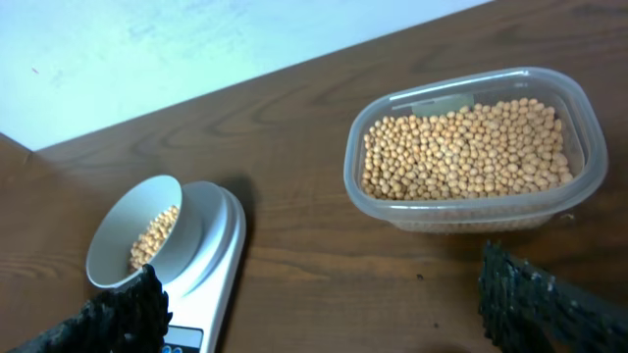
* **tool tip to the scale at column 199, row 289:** 9.9 inches
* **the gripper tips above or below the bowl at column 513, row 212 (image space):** below
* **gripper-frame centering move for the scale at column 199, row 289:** left by 4.3 inches / down by 6.2 inches
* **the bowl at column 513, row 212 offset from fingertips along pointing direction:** 3.4 inches
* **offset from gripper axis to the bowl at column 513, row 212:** right by 4.6 inches / down by 1.0 inches
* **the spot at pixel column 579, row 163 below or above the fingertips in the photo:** above
